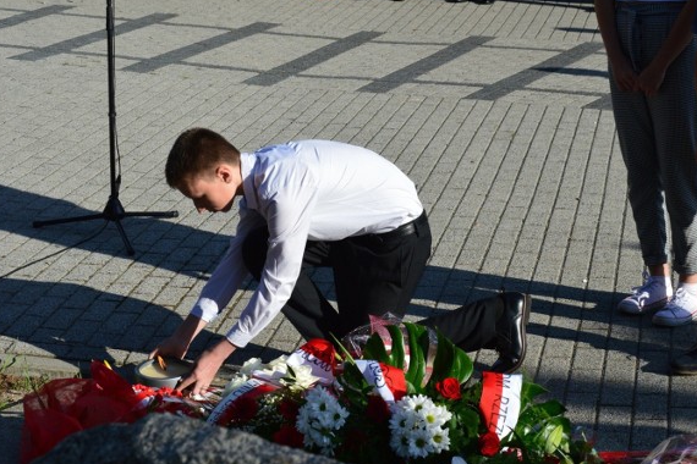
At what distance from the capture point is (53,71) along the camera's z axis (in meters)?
10.3

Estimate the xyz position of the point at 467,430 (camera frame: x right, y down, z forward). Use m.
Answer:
(0.33, 0.55, 3.41)

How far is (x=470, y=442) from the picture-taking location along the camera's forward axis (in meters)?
3.36

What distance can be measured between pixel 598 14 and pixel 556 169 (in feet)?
8.16

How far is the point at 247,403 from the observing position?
370cm

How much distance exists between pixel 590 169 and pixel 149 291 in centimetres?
312

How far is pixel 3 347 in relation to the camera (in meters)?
5.32

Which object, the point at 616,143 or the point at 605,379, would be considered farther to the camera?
the point at 616,143

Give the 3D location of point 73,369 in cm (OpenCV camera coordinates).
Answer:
(-114, 57, 508)

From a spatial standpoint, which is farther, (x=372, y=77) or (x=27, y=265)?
(x=372, y=77)

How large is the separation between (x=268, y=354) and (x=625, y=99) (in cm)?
188

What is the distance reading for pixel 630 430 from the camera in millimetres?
4496

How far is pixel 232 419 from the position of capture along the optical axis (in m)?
3.67

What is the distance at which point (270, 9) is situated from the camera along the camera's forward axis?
13.2 metres

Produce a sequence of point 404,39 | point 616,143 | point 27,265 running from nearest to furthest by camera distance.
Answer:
point 27,265
point 616,143
point 404,39

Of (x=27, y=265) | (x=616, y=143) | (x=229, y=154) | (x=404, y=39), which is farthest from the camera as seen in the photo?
(x=404, y=39)

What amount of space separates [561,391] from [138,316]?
6.53 ft

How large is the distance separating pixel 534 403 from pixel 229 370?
1.25 m

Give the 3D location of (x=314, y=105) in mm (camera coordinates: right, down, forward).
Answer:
(-253, -954, 9249)

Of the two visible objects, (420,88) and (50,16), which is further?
(50,16)

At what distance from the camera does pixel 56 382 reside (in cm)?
421

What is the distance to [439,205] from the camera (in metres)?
7.08

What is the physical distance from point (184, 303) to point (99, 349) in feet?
1.98
